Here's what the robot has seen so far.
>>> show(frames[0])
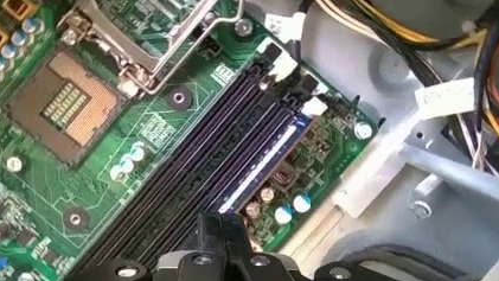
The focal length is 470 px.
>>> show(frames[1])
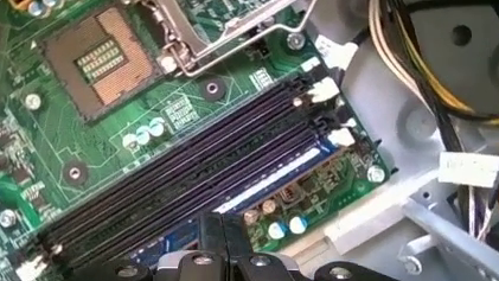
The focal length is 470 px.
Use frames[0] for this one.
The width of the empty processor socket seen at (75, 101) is 4.0 cm.
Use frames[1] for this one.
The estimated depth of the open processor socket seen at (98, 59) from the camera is 21.3 cm.
